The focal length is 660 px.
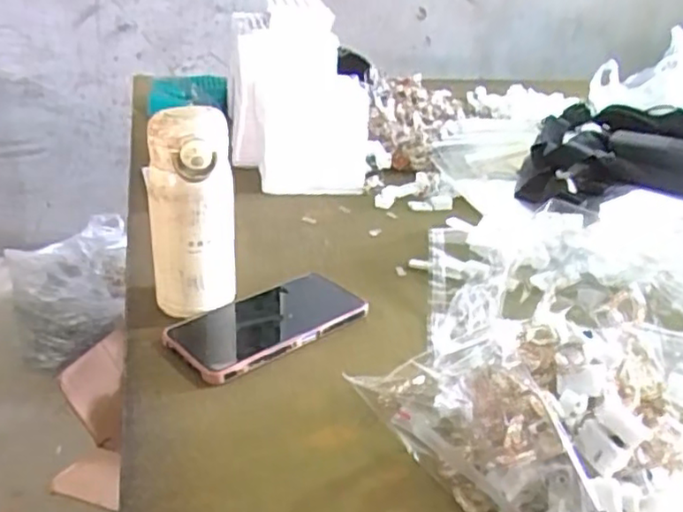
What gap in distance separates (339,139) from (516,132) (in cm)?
29.3

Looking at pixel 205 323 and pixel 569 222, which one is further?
pixel 569 222

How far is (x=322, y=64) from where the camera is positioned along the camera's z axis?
0.878 meters

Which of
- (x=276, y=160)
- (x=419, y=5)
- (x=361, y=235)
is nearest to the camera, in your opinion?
(x=361, y=235)

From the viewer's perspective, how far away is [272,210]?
79.6cm

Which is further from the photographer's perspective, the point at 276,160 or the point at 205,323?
the point at 276,160

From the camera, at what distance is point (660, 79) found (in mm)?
1260

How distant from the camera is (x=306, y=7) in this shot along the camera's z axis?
3.141ft

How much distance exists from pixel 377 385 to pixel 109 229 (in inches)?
51.99

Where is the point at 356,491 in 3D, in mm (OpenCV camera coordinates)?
(9, 146, 413)

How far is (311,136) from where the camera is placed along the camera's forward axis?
0.854 metres

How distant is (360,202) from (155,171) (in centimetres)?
35.9

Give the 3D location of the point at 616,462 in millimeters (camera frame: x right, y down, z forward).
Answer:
(146, 109, 352)

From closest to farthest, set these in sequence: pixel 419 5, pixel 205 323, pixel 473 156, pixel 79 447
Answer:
1. pixel 205 323
2. pixel 473 156
3. pixel 79 447
4. pixel 419 5

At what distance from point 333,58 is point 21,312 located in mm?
1078

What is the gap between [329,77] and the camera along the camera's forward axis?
87.8cm

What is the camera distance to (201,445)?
438 mm

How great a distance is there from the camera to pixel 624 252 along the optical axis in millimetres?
771

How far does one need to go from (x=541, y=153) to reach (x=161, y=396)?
622 millimetres

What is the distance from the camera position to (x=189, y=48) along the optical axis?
1.846 m

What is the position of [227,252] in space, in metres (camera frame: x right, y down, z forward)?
(-0.094, -0.003, 0.549)

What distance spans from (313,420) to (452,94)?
977 millimetres

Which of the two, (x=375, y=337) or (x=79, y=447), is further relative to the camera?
(x=79, y=447)
